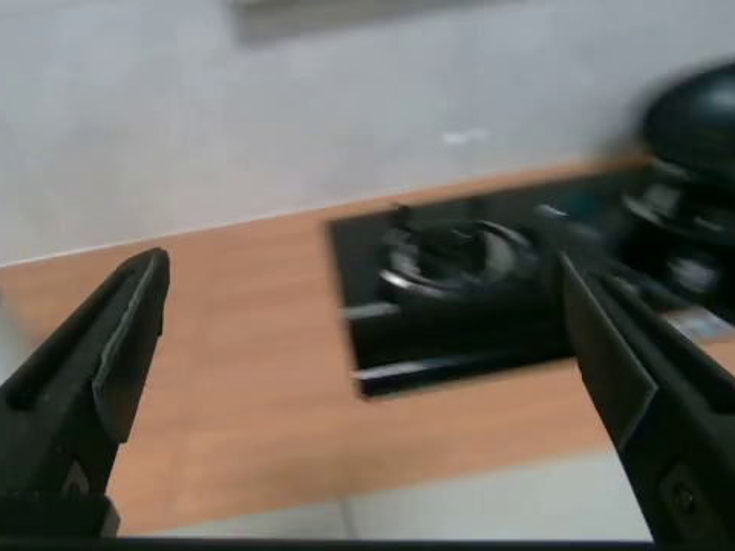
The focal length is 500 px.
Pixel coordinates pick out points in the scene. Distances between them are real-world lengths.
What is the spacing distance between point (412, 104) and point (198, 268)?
0.458 metres

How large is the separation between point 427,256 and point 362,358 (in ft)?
0.665

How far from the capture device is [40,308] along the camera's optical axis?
73.6 cm

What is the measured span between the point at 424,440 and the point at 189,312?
1.257 ft

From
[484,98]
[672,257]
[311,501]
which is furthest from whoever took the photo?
[484,98]

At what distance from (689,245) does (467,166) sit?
398 mm

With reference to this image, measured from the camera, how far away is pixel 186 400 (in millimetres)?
559

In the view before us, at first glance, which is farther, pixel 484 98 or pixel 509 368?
pixel 484 98

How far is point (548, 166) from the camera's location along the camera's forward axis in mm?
974

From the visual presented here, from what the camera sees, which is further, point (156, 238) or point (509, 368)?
point (156, 238)

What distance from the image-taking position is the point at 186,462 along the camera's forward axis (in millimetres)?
491

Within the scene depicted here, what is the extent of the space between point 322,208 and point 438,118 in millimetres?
261

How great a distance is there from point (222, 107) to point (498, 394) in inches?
24.20

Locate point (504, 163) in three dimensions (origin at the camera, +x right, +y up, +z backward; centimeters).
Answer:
(25.6, 21.4, -97.0)

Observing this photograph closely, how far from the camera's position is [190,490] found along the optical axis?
0.466 metres

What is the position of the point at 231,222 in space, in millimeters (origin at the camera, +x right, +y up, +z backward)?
(-256, 100, -921)

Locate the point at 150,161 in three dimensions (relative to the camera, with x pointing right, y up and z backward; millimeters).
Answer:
(-378, 199, -836)

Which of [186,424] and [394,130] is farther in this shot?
[394,130]

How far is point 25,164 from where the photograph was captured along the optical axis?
2.625 feet

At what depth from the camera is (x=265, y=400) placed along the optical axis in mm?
551

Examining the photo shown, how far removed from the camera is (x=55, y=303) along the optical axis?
0.744 m

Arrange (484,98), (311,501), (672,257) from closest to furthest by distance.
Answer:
(311,501)
(672,257)
(484,98)

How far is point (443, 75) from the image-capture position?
849 millimetres
